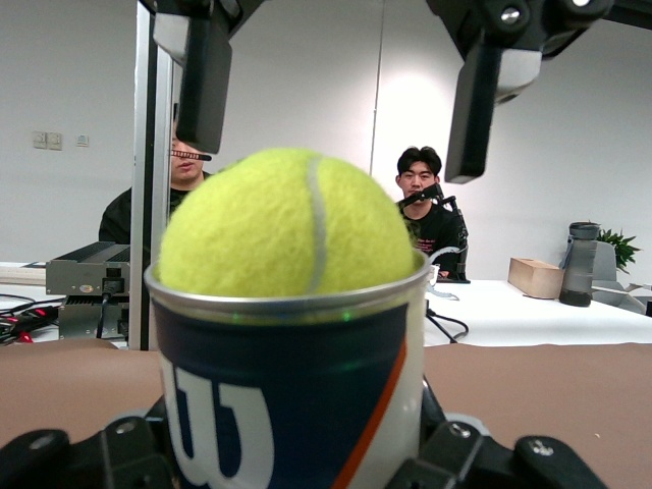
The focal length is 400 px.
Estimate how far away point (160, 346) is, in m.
0.092
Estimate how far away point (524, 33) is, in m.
0.157
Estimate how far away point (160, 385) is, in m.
0.434
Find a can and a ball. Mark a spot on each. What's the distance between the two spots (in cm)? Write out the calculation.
Can: at (285, 397), depth ≈ 8.0 cm
Ball: at (287, 227), depth ≈ 8.2 cm
Difference across the image ≈ 3.5 cm
Depth difference = 8.2 - 8.0 = 0.2 cm
Total distance = √(difference across the image² + depth difference²) = √(3.5² + 0.2²) = 3.5 cm
